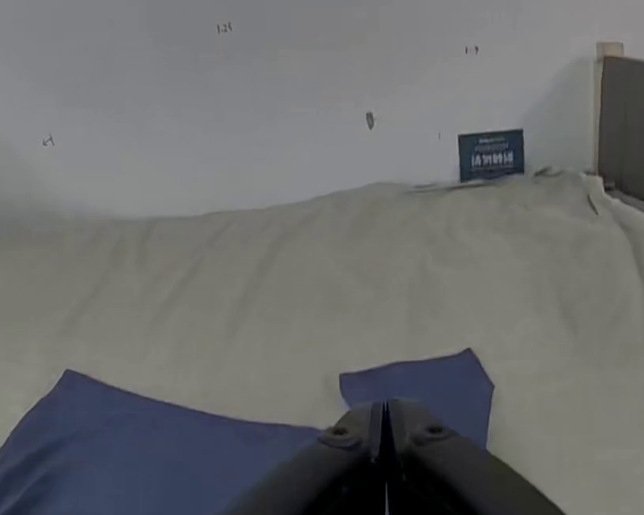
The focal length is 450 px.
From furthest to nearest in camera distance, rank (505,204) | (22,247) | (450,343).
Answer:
(22,247) > (505,204) > (450,343)

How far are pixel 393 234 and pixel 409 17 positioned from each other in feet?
1.797

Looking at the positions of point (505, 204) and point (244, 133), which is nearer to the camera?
point (505, 204)

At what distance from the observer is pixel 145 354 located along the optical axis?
0.652 m

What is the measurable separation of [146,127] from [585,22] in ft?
4.013

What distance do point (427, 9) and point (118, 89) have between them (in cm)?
85.5

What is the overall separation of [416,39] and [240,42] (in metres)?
0.442

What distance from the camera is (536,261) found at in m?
0.675

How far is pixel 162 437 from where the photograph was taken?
50.2cm

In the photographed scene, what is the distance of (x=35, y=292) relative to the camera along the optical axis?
885mm

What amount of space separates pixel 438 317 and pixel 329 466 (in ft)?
1.825

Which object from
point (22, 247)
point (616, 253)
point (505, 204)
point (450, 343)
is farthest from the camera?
point (22, 247)

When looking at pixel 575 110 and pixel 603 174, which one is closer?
pixel 603 174

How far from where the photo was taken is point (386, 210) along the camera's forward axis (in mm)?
995

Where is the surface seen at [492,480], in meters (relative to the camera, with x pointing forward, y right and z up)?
(0.069, 0.028, -0.040)

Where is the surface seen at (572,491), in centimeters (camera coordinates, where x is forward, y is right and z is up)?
(34.1, 22.3, -22.8)

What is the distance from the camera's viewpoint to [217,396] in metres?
0.556

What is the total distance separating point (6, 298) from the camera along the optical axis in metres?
0.878

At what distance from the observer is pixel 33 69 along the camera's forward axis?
3.658 feet

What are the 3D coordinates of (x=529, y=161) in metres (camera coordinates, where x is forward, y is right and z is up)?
(1.099, 0.558, 0.255)

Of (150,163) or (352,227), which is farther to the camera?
(150,163)

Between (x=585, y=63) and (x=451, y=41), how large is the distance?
0.372 meters

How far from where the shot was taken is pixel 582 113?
1016 millimetres
